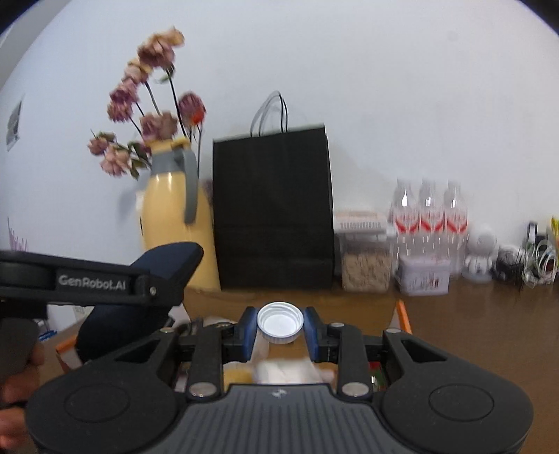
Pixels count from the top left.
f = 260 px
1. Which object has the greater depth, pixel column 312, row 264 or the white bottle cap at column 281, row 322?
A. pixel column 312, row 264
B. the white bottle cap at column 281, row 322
A. pixel column 312, row 264
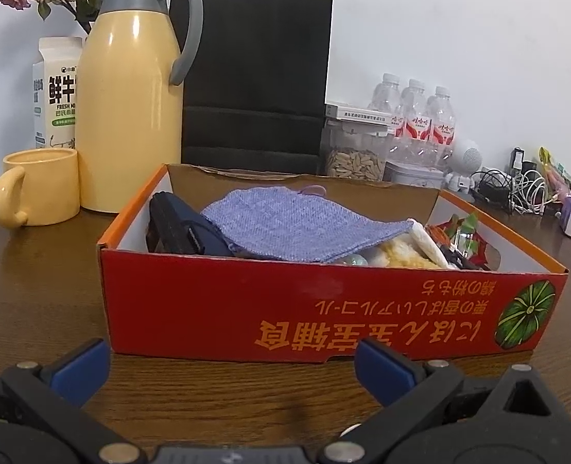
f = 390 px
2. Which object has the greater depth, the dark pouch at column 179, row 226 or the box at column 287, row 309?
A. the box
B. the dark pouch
B. the dark pouch
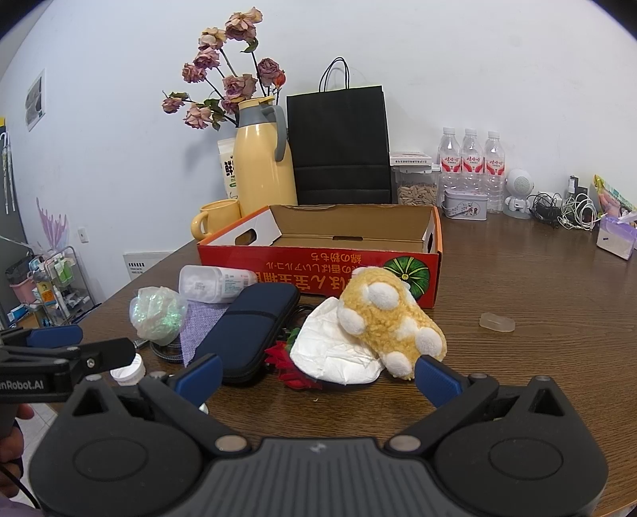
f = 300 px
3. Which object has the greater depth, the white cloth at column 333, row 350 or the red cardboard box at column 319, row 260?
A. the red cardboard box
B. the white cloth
A. the red cardboard box
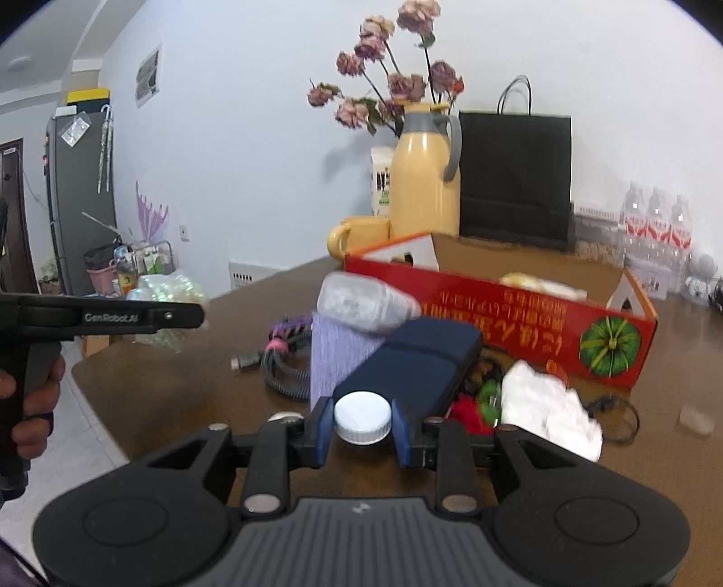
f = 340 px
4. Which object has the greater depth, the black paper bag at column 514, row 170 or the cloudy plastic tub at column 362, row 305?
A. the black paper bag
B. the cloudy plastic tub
A. the black paper bag
